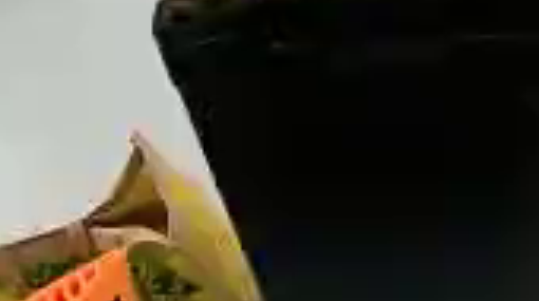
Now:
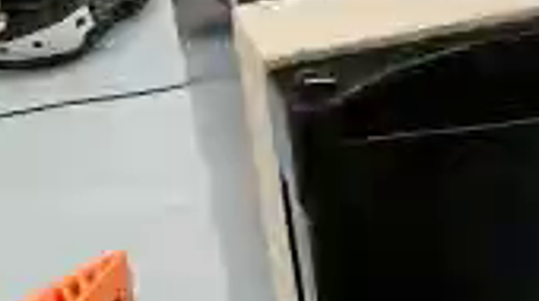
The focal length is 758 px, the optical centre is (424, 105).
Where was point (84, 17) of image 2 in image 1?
out of view
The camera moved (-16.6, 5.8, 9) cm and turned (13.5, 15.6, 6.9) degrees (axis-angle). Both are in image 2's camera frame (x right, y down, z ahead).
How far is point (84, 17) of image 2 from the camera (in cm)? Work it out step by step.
Match in image 1: out of view, so can't triangulate
Depth by eye ≈ 208.0 cm
